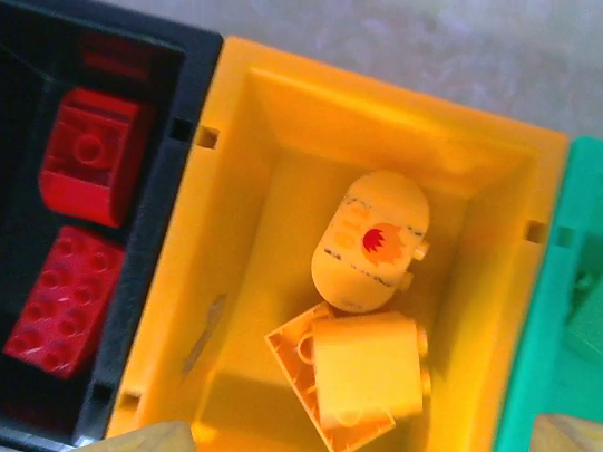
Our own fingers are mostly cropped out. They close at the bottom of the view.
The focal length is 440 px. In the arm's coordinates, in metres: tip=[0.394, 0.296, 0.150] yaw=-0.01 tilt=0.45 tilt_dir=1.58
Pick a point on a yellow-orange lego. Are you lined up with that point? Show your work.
Yellow-orange lego: pixel (367, 356)
Where the gripper would land: (362, 370)
Offset right in the picture ≈ 0.002 m
Offset up in the picture ≈ 0.005 m
Picture right, in the arm's axes = (cos(yaw), sin(yaw)) = (cos(-0.01), sin(-0.01)) = (1.000, -0.010)
Picture up, in the arm's axes = (-sin(yaw), cos(yaw)) = (0.010, 1.000)
Move = offset right · picture right + offset up · picture up = 0.002 · (1.000, -0.010) + 0.005 · (0.010, 1.000) = (0.002, 0.005) m
Goal = tip + move = (0.394, 0.296) + (0.002, 0.005) = (0.396, 0.301) m
Distance to move = √(0.002² + 0.005²) = 0.005 m
Lined up (within 0.02 m)? 0.005 < 0.02, so yes
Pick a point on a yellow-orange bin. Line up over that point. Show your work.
Yellow-orange bin: pixel (292, 127)
Where the gripper would land: (362, 370)
Offset right in the picture ≈ -0.027 m
Offset up in the picture ≈ 0.097 m
Picture right, in the arm's axes = (cos(yaw), sin(yaw)) = (cos(-0.01), sin(-0.01)) = (1.000, -0.010)
Picture up, in the arm's axes = (-sin(yaw), cos(yaw)) = (0.010, 1.000)
Move = offset right · picture right + offset up · picture up = -0.027 · (1.000, -0.010) + 0.097 · (0.010, 1.000) = (-0.026, 0.097) m
Goal = tip + move = (0.394, 0.296) + (-0.026, 0.097) = (0.368, 0.393) m
Distance to move = √((-0.026)² + 0.097²) = 0.100 m
Lined up before the move (within 0.02 m)? 0.100 ≥ 0.02, so no
